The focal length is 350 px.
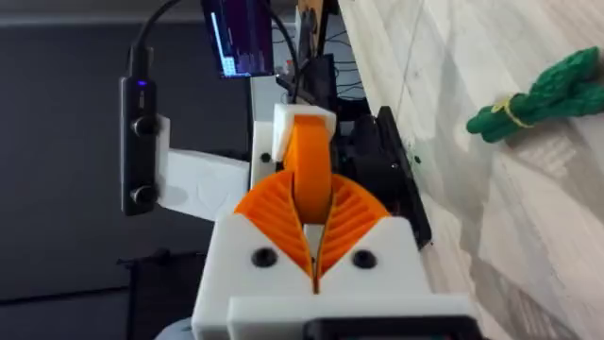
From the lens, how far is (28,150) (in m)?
2.274

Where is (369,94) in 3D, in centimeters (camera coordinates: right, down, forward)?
(10.6, -11.7, 57.8)

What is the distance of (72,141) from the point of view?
92.57 inches

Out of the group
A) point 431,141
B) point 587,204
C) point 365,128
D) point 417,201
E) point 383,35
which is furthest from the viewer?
point 365,128

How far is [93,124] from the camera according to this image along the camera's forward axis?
8.010ft

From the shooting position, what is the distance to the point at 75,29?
284.8 cm

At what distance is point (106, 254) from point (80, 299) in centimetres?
26.2

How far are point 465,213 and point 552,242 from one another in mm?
97

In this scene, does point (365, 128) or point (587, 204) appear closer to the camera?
point (587, 204)

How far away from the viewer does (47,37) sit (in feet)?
9.069

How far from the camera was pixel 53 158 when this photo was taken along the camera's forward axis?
7.457ft

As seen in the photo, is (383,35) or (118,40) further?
(118,40)

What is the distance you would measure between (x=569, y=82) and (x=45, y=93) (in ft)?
10.255

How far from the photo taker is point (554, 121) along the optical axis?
0.217 metres

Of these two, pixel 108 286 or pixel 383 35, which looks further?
pixel 108 286

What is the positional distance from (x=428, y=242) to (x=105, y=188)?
2.320 metres

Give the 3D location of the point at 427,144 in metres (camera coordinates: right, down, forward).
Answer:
(0.136, -0.023, 0.388)

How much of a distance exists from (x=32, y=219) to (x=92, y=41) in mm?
1541

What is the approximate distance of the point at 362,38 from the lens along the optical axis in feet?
1.933

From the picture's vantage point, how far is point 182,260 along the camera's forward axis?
1886mm

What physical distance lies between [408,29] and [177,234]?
203.5 centimetres

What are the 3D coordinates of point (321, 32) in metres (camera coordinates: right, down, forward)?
(0.067, -0.583, 1.521)

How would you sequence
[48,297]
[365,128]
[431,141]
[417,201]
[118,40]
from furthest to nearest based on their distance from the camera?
[118,40] → [48,297] → [365,128] → [417,201] → [431,141]
